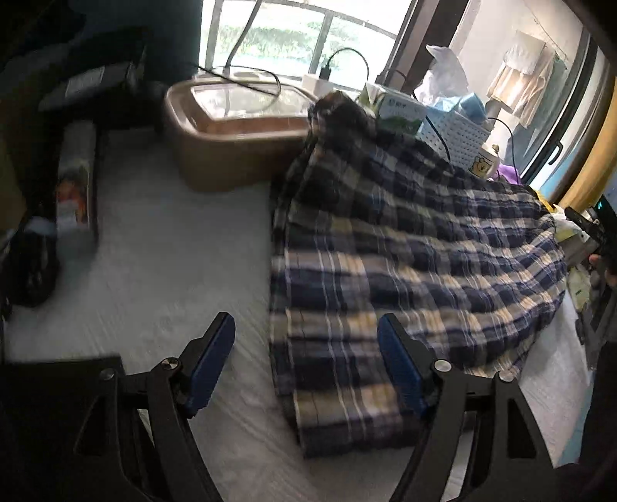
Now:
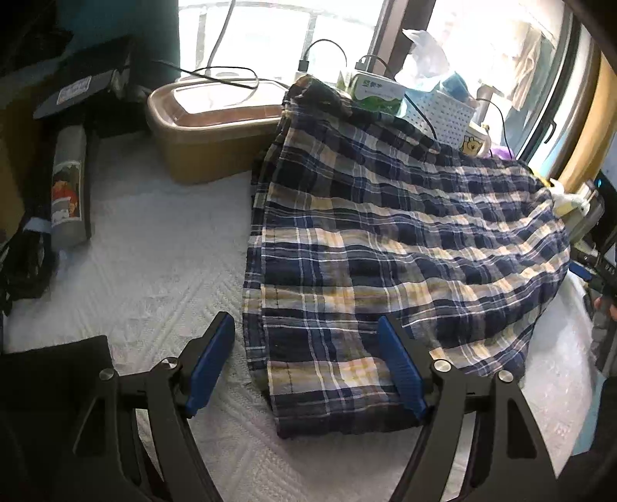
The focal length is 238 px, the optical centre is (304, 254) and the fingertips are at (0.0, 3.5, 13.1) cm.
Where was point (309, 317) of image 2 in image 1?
[334, 345]
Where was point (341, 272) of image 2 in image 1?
[363, 299]
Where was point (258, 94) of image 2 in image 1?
[280, 101]
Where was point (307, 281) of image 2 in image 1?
[331, 308]
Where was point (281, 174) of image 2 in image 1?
[305, 193]
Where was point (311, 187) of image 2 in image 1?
[333, 207]
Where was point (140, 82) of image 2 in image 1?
[156, 76]
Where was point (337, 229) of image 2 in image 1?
[357, 254]
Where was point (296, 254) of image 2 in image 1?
[320, 279]
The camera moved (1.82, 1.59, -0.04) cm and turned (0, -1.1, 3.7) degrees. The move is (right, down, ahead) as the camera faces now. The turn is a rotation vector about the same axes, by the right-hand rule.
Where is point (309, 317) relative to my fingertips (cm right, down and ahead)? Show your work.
Same point in image 1: (334, 345)
Lens distortion: small
Corrected for the turn = (334, 345) rotated by (0, 1.1, -3.7) degrees = (344, 343)
Parallax in x = 344 - 309 = 35 px
Pixels from centre = 344 - 304 = 40 px
Depth = (focal length · move right - pixels from centre · move ahead) / parallax = (238 · 1.82 - 40 · (-0.04)) / 35 = (433.16 - (-1.6)) / 35 = 434.76 / 35 = 12.4 cm
Right of the camera = (x - centre x) · depth / focal length = (309 - 304) · 12.4 / 238 = 0.3 cm
Down from the camera = (y - centre y) · depth / focal length = (317 - 254) · 12.4 / 238 = 3.3 cm
From the fingertips = (right, down, depth) - fingertips = (0.3, 3.3, 12.4) - (0.0, 3.5, 13.1) = (0.3, -0.2, -0.7) cm
If I closed now, would that point be between the fingertips? yes
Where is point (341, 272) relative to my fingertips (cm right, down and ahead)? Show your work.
Same point in image 1: (363, 299)
Lens distortion: small
Corrected for the turn = (363, 299) rotated by (0, 1.1, -3.7) degrees = (371, 295)
Parallax in x = 371 - 341 = 30 px
Pixels from centre = 371 - 304 = 67 px
Depth = (focal length · move right - pixels from centre · move ahead) / parallax = (238 · 1.82 - 67 · (-0.04)) / 30 = (433.16 - (-2.68)) / 30 = 435.84 / 30 = 14.5 cm
Right of the camera = (x - centre x) · depth / focal length = (341 - 304) · 14.5 / 238 = 2.3 cm
Down from the camera = (y - centre y) · depth / focal length = (272 - 254) · 14.5 / 238 = 1.1 cm
From the fingertips = (right, down, depth) - fingertips = (2.3, 1.1, 14.5) - (0.0, 3.5, 13.1) = (2.3, -2.4, 1.4) cm
If I closed now, would that point be between the fingertips? no
